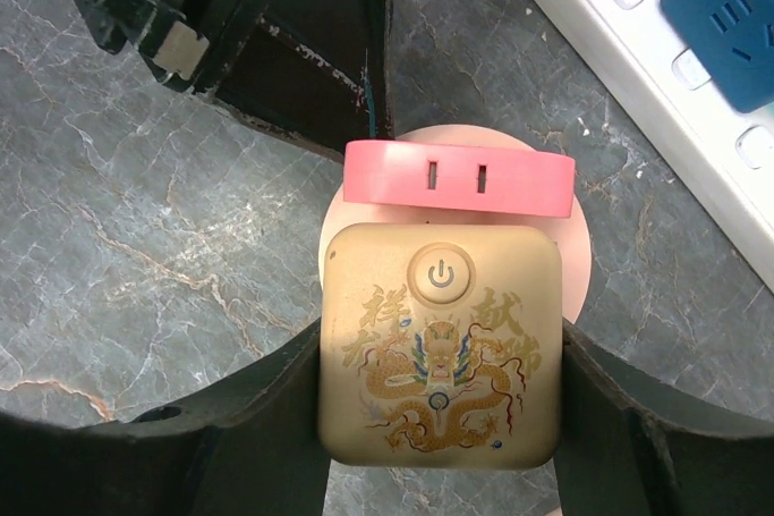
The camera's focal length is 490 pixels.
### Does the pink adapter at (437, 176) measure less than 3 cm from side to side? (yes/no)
yes

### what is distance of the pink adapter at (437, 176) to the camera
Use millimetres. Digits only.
122

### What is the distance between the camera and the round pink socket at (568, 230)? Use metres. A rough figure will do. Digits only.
0.19

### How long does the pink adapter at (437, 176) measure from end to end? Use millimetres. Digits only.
59

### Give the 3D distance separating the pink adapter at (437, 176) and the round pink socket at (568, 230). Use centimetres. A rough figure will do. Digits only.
9

